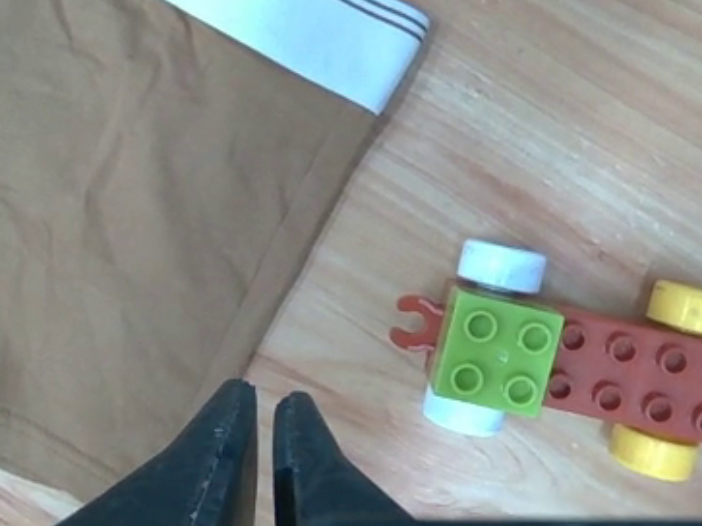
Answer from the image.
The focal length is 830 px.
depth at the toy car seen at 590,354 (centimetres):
26.3
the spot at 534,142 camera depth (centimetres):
28.5
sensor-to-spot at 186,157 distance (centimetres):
28.5
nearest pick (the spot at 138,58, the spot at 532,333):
spot at 532,333
